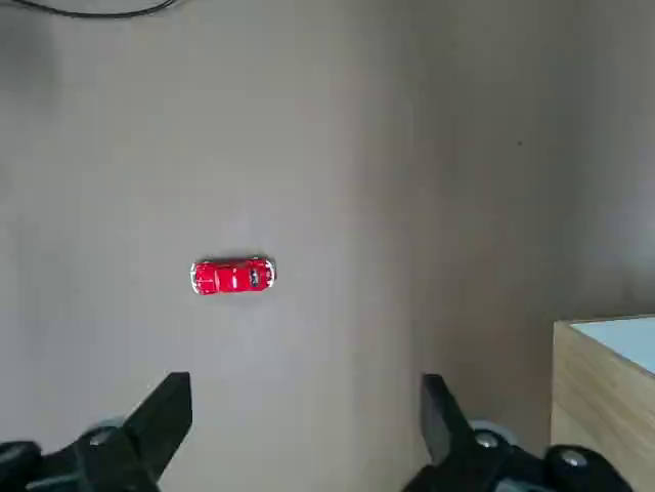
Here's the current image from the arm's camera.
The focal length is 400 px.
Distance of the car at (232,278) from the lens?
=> 54.4 cm.
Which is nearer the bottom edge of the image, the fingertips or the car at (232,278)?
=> The fingertips.
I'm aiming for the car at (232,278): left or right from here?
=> Left.
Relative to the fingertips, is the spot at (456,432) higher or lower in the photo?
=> Lower.
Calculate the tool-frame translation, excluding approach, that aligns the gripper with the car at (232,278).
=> 13.0 cm left; 3.5 cm down.
